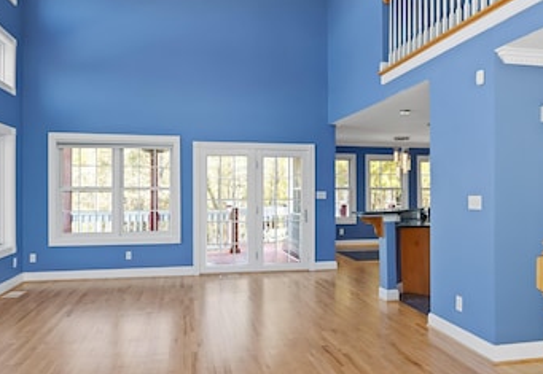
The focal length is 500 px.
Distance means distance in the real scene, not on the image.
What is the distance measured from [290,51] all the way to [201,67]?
147 cm

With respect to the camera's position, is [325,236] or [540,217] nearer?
[540,217]

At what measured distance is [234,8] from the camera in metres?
8.04

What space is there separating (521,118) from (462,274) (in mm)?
1411

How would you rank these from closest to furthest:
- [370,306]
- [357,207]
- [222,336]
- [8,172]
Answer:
[222,336]
[370,306]
[8,172]
[357,207]

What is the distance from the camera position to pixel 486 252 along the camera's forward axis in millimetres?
3895

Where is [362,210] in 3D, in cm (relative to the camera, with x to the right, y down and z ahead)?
(223, 57, 1210)

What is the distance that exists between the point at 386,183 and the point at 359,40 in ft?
19.7

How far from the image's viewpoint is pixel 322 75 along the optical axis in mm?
8305

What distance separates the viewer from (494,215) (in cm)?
379

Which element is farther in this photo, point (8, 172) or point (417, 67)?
point (8, 172)

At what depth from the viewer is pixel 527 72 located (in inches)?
149

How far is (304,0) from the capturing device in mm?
8233

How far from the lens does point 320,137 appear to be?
8.32 meters

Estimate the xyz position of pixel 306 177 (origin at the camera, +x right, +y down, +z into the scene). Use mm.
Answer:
(597, -166, 8267)

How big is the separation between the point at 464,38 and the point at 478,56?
0.85 feet

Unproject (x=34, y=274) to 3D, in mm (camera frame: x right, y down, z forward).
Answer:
(-3407, 1254, 7624)

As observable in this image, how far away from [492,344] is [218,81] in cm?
573

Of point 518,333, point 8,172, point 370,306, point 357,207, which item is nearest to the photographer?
point 518,333

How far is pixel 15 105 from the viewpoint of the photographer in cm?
729

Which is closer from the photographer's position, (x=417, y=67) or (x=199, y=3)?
(x=417, y=67)

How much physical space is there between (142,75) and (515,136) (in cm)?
577

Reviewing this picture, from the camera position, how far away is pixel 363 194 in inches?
477
